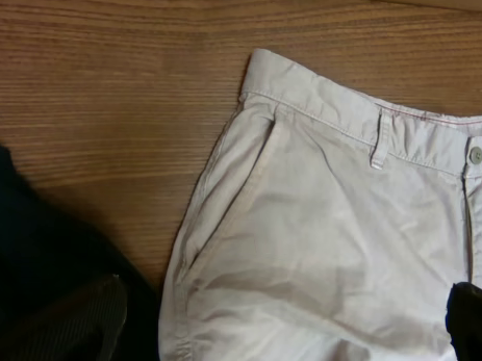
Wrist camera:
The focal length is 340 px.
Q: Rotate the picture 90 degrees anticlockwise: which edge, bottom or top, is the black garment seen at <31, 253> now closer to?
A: bottom
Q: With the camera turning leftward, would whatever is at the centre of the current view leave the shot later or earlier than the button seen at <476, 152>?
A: later
